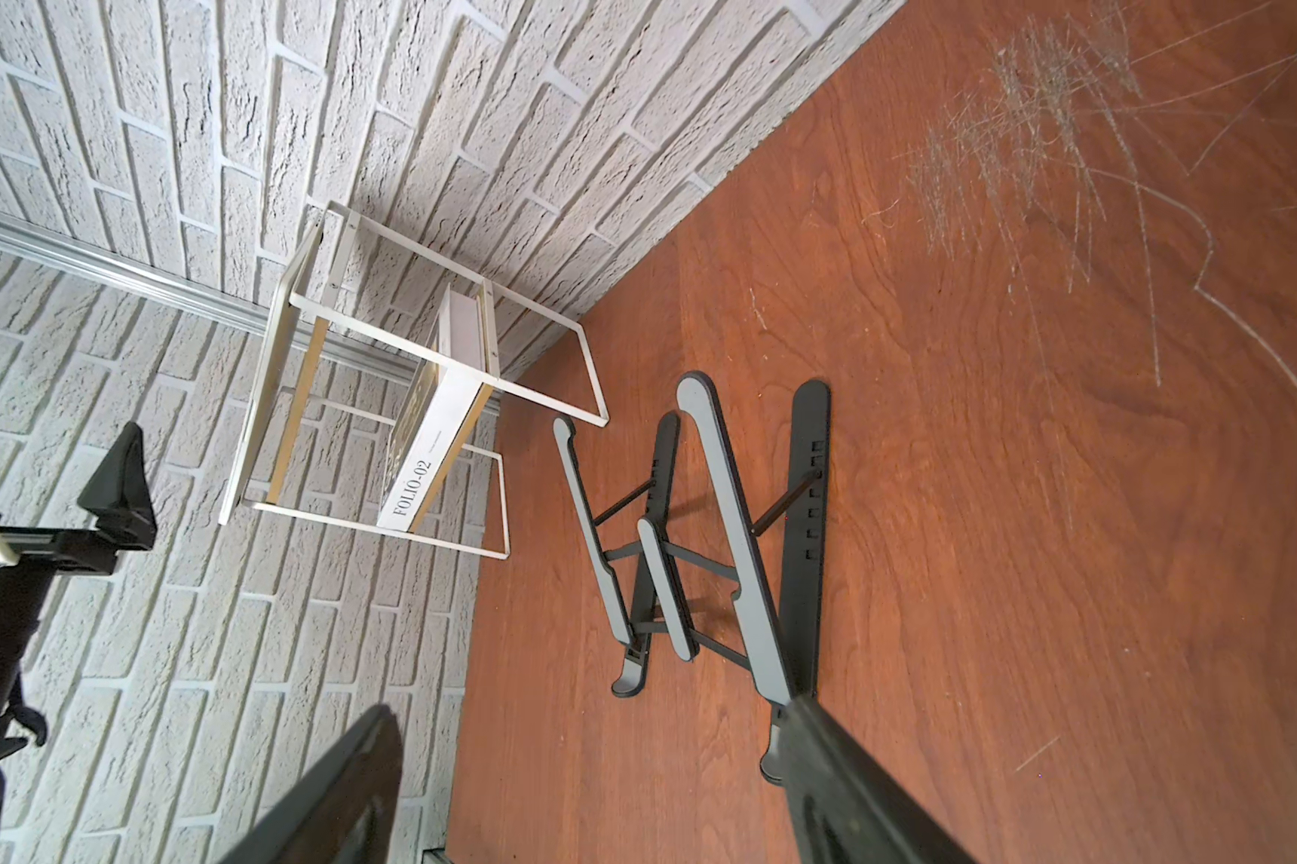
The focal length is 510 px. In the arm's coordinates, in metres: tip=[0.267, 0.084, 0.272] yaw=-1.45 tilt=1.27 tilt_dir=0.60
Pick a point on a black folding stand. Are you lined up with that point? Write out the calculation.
Black folding stand: pixel (778, 651)
Where the gripper would land, going straight down: (1103, 763)
Gap right in the picture ≈ -0.128 m
Gap up in the picture ≈ 0.057 m
Picture right, in the arm's axes = (cos(yaw), sin(yaw)) = (cos(-1.45), sin(-1.45)) = (0.121, -0.993)
Picture up, in the arm's axes = (-sin(yaw), cos(yaw)) = (0.993, 0.121)
Move = gap right · picture right + gap up · picture up = -0.128 · (0.121, -0.993) + 0.057 · (0.993, 0.121) = (0.041, 0.134) m
Goal = tip + move = (0.267, 0.084) + (0.041, 0.134) = (0.308, 0.218) m
Distance to move = √(0.041² + 0.134²) = 0.140 m
Lined up (within 0.02 m)? 0.140 ≥ 0.02, so no
